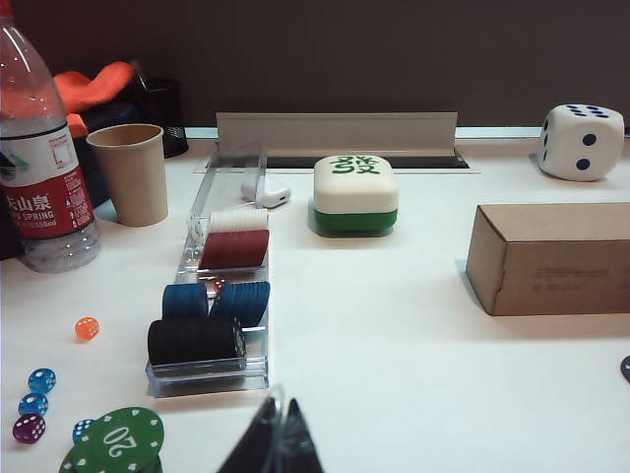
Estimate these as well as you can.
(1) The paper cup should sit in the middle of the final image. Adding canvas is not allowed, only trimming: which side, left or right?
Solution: Right
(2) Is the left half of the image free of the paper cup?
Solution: No
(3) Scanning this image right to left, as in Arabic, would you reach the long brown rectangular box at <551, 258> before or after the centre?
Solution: Before
